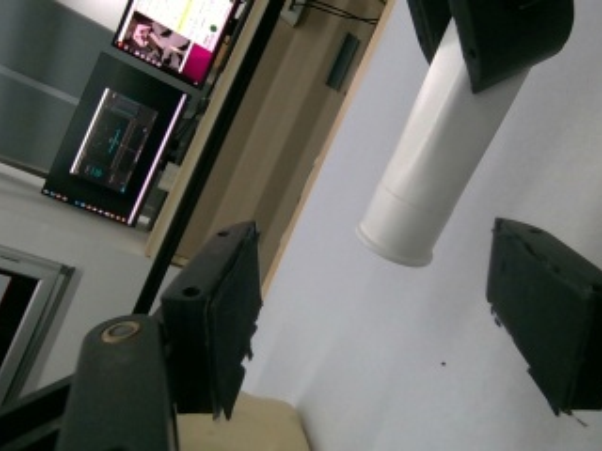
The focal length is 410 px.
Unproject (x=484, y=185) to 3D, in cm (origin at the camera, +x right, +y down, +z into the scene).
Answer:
(9.7, -2.1, 20.8)

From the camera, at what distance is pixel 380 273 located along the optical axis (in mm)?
268

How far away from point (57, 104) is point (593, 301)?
206.7 centimetres

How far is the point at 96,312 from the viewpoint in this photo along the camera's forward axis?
1351mm

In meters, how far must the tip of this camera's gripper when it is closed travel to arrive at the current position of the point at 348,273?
0.199

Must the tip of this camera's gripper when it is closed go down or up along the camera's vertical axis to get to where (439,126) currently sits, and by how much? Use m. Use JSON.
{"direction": "up", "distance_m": 0.034}

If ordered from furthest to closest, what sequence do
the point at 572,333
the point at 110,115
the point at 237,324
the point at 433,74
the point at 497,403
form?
the point at 110,115, the point at 497,403, the point at 433,74, the point at 237,324, the point at 572,333

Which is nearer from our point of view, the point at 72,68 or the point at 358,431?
the point at 358,431

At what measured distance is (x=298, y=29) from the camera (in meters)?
1.428

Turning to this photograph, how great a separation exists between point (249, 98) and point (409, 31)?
1.105 metres

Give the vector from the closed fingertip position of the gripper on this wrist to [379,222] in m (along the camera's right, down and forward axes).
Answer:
(0.005, -0.008, 0.009)

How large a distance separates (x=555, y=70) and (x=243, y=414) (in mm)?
260

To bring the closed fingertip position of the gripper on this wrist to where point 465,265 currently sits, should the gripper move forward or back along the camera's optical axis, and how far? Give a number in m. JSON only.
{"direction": "forward", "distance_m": 0.086}

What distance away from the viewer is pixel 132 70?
164.5 cm

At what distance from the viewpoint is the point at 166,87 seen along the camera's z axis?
1.680 meters

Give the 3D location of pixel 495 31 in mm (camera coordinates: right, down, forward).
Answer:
(43, -43, 86)

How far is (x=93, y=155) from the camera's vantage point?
5.491 ft

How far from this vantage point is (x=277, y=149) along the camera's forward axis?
4.877ft

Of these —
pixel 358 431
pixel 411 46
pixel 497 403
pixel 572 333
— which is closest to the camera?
pixel 572 333

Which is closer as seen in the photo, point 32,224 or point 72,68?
point 32,224

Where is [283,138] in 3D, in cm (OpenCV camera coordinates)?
(-6.1, -31.6, 148.6)

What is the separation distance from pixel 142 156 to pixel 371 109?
1504 mm

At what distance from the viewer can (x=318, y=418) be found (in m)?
0.270

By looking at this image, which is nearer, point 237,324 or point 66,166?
point 237,324

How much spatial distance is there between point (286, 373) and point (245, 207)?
117.5cm

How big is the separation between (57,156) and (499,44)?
73.36 inches

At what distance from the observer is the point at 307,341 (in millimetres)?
329
